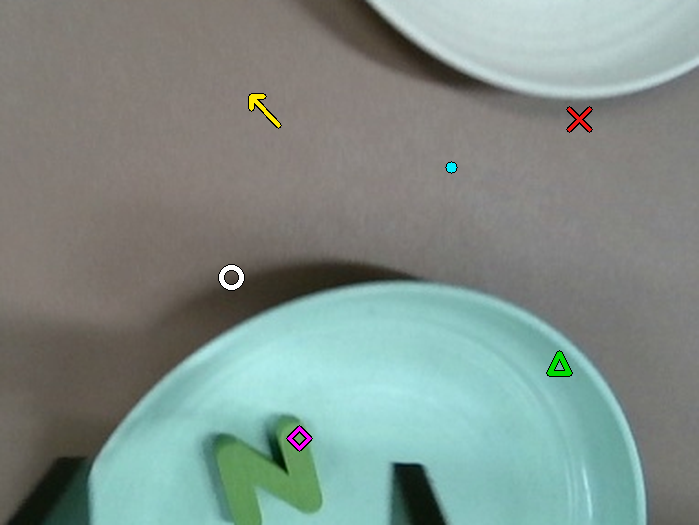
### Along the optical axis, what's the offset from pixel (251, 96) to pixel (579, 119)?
approximately 39 millimeters

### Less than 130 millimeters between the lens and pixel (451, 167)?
no

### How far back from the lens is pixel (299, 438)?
approximately 223 millimeters

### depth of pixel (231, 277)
approximately 217 millimeters

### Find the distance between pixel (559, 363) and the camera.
approximately 239 millimeters

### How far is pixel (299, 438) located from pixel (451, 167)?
approximately 100 millimeters

